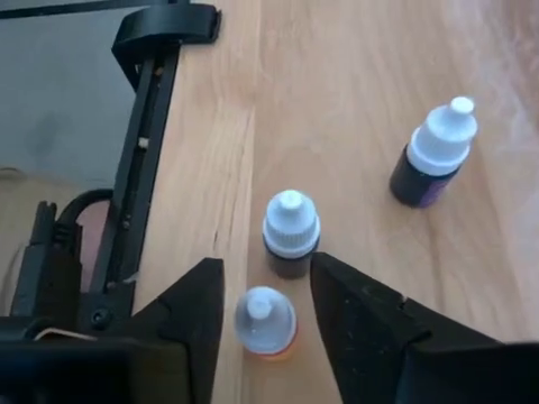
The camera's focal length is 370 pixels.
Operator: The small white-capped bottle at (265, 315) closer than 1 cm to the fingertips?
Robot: no
